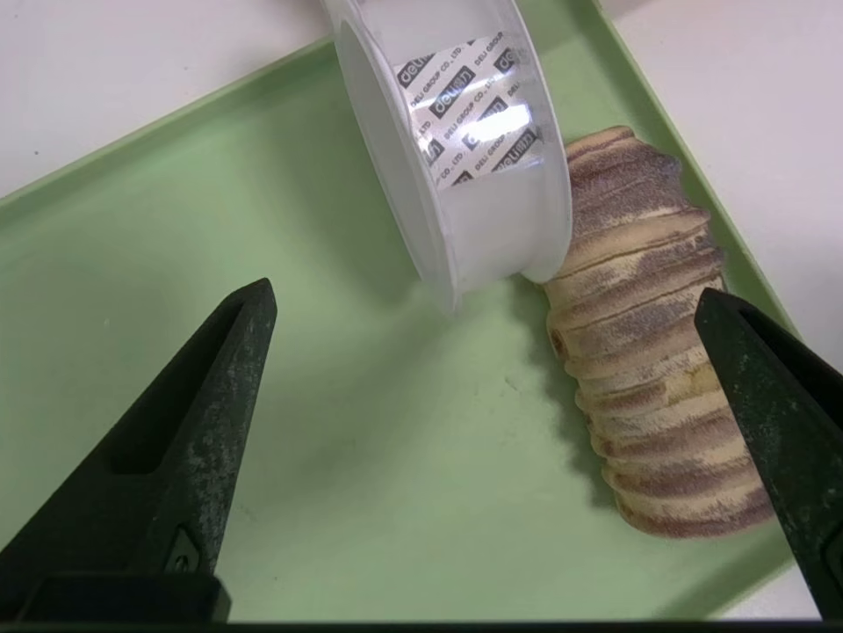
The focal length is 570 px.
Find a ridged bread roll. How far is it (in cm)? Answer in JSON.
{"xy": [642, 352], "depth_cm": 18.9}
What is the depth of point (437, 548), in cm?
21.8
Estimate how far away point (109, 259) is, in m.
0.22
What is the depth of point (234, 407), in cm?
9.7
